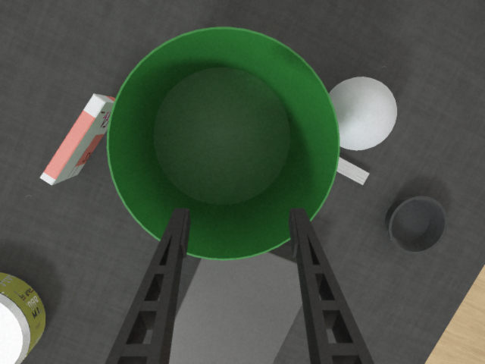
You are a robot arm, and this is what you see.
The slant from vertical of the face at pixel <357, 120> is 66°.
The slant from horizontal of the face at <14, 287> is 90°.
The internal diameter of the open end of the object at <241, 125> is 124 millimeters.
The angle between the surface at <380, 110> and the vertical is 79°.
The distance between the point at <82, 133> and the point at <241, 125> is 123 millimeters.
